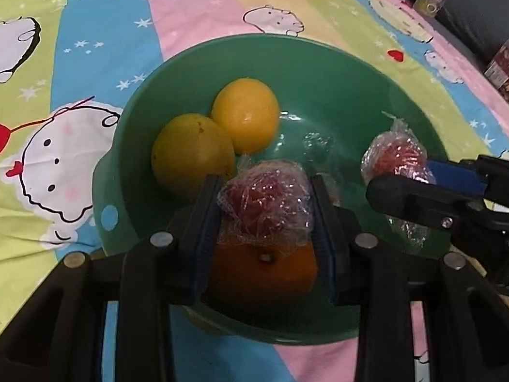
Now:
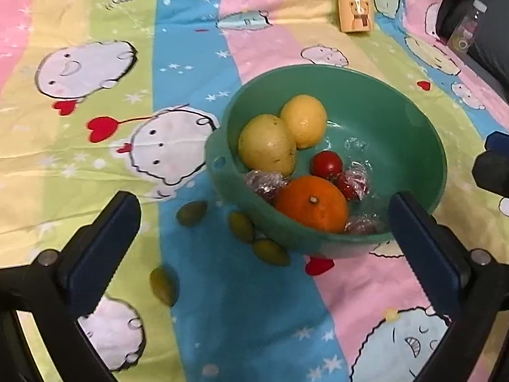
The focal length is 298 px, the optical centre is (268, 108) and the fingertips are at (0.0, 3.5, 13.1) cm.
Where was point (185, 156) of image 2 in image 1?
[87, 175]
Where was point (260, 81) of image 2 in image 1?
[182, 60]
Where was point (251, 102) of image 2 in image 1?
[168, 92]
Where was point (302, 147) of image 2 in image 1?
[245, 153]
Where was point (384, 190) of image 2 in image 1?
[358, 200]
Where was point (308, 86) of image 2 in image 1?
[252, 64]
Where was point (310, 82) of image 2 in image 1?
[254, 59]
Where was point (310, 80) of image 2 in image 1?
[254, 55]
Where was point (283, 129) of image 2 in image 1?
[213, 136]
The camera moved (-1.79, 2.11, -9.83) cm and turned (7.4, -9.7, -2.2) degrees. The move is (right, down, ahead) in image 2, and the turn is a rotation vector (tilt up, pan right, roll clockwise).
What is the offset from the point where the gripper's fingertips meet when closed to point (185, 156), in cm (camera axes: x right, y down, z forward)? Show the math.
Match in image 1: (87, 175)
Lens distortion: too large to triangulate
Depth by eye ≈ 29.7 cm
Right of the camera ≈ -8.5 cm
Down from the camera ≈ 4.9 cm
From the fingertips = (right, down, depth) - fingertips = (-8.5, 4.9, 29.7) - (0.0, 3.5, 13.1) = (-8.5, 1.4, 16.6) cm
If I closed now, would that point be between the fingertips? no
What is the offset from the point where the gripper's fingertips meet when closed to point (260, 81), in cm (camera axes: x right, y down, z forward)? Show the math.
Match in image 1: (182, 60)
Lens distortion: too large to triangulate
Depth by eye ≈ 29.3 cm
Right of the camera = (x - centre x) · depth / focal length = (260 - 268) · 29.3 / 298 = -0.8 cm
Down from the camera = (y - centre y) · depth / focal length = (81 - 108) · 29.3 / 298 = -2.7 cm
From the fingertips = (right, down, depth) - fingertips = (-0.8, -2.7, 29.3) - (0.0, 3.5, 13.1) = (-0.8, -6.2, 16.2) cm
If I closed now, would that point be between the fingertips? no
